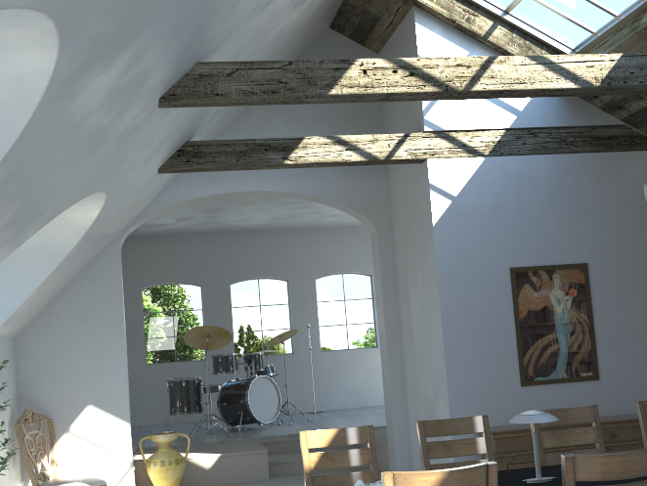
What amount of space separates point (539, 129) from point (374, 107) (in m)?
1.82

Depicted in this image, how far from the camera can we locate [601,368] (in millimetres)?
7774

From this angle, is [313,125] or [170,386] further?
[170,386]

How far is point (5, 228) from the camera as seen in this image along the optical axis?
15.6 feet

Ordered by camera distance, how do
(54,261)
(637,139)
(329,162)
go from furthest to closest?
(637,139) → (329,162) → (54,261)

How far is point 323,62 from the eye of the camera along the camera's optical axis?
5582mm

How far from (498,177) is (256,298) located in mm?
6728

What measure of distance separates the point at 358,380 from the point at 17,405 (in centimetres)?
690

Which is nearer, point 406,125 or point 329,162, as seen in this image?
point 329,162

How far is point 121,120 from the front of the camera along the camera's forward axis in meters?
5.01

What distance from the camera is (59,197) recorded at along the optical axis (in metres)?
5.20

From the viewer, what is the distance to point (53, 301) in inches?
322

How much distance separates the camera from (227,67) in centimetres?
546

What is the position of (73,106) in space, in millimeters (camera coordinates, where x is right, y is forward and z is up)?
(-1173, 4059, 642)

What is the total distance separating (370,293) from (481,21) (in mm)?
6944

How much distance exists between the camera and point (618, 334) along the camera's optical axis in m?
7.85

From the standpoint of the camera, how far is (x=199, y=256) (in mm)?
13648

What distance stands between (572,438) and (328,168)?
13.6 ft

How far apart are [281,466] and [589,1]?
5538mm

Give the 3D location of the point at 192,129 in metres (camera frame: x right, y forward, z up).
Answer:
(-1.08, 7.14, 0.93)

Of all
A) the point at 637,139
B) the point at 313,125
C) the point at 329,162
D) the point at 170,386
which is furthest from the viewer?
the point at 170,386

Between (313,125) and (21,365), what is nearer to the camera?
(21,365)

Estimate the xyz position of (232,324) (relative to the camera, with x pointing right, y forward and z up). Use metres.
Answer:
(-1.44, 13.60, -1.28)
